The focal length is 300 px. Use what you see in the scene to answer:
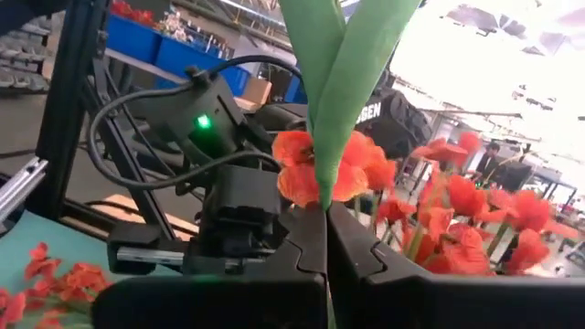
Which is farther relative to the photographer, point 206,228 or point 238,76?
point 238,76

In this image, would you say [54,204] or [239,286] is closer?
[239,286]

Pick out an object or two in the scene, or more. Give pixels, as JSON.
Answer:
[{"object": "orange-red flower", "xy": [300, 184]}]

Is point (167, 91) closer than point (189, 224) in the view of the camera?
Yes

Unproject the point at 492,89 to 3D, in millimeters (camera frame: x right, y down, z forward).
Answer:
(2592, -1018, 3891)

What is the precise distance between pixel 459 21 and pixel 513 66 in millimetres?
923

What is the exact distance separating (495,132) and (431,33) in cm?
158.1

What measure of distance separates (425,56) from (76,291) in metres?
4.39

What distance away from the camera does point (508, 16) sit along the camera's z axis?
3.72 metres

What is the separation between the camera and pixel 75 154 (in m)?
0.43

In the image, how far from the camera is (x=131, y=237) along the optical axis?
0.702ft

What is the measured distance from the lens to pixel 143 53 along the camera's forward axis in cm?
187.8

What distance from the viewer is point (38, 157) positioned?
0.40 meters

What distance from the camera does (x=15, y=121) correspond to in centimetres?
266.1

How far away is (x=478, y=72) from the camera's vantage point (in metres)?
3.88

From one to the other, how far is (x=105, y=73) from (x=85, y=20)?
6.7 cm

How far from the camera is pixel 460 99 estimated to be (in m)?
3.94

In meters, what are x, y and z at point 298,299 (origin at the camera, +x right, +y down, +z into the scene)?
(0.000, 0.015, 0.034)
